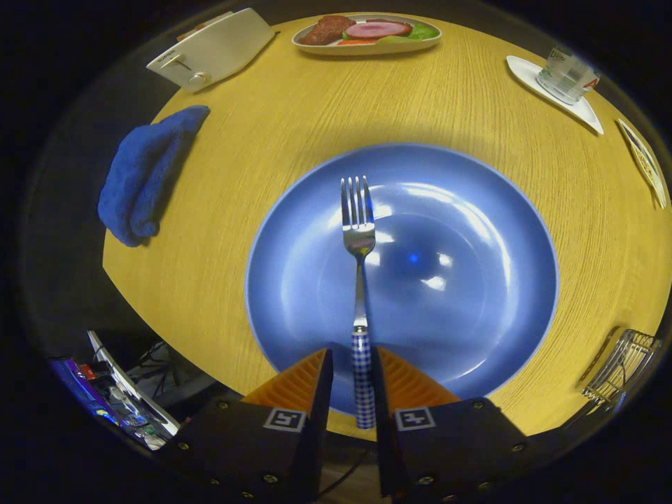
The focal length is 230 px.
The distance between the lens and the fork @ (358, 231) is 14.4 centimeters.
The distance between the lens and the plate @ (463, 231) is 13.1 centimeters.
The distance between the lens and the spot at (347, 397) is 13.4 centimeters.
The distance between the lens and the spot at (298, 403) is 7.7 centimeters.
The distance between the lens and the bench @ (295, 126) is 17.7 centimeters.
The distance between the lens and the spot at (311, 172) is 12.9 centimeters.
